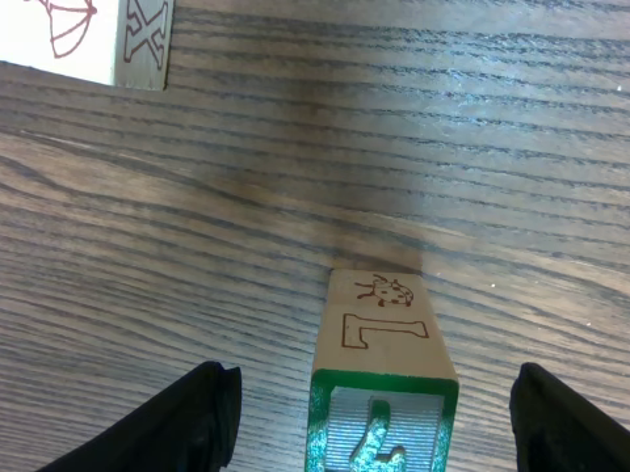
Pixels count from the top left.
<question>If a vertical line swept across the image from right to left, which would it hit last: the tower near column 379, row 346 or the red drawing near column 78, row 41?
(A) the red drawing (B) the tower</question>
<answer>A</answer>
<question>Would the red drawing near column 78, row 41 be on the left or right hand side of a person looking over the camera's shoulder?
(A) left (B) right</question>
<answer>A</answer>
